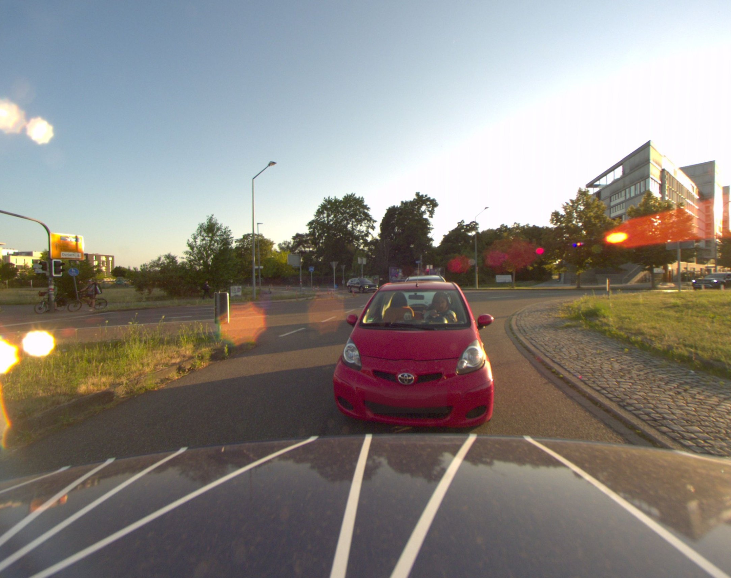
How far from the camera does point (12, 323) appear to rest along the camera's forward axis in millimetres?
14511

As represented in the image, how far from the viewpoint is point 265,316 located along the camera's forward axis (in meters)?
14.6

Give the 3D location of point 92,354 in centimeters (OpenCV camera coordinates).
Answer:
(-563, 134, 647)

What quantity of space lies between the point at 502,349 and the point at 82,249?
978 inches

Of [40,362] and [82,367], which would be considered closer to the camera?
[82,367]

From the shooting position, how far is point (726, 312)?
946 centimetres

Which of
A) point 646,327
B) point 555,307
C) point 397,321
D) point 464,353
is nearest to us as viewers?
point 464,353

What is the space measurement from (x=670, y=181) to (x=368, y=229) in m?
72.0

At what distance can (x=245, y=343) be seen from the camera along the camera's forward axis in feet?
26.2

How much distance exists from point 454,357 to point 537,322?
8279 millimetres

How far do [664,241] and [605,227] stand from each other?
8.81 meters

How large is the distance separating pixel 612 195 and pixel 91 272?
337 ft

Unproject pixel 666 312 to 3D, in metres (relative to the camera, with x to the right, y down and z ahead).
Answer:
(9.76, 0.77, 9.89)

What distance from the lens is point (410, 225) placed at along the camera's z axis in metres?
47.4

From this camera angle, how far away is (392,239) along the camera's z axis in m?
50.8

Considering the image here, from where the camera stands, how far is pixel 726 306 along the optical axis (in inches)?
414

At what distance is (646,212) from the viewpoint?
39.2 meters

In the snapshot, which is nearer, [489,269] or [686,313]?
[686,313]

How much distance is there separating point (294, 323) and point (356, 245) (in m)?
63.9

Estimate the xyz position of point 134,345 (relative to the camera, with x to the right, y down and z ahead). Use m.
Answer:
(-5.00, 1.22, 6.78)

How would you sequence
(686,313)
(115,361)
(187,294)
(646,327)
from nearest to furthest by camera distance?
1. (115,361)
2. (646,327)
3. (686,313)
4. (187,294)

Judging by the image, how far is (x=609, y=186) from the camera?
7825 centimetres
